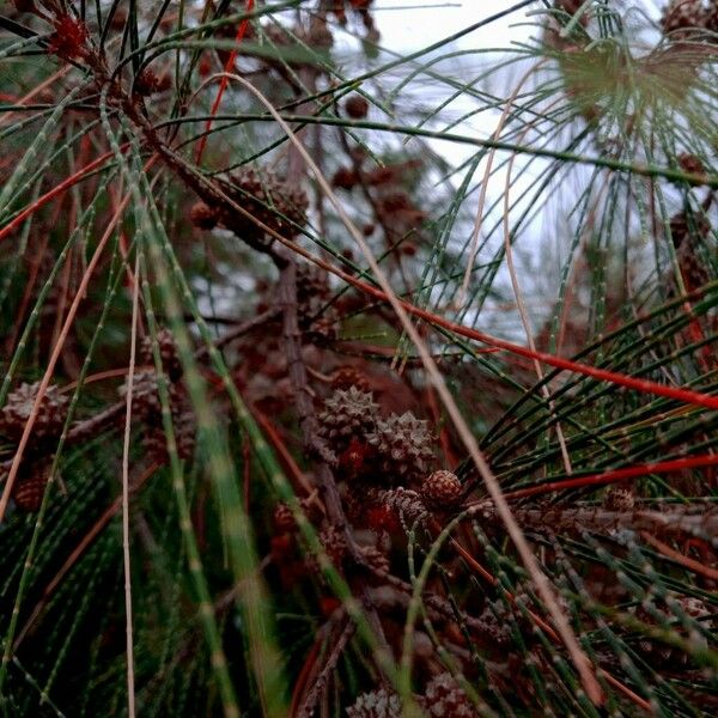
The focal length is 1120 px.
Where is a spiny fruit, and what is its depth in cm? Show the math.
Pixel: (402, 448)
Edges: (396, 414), (405, 482)
Size in the image = sqrt((405 - 396)^2 + (482 - 414)^2) = 69 px
Physical size ≈ 1.3 cm
Distance = focal length * physical size / size in the image = 1120 * 1.3 / 69 = 21.1 cm
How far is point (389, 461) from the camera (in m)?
0.208
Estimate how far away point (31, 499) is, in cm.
24.8
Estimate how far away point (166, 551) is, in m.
0.296
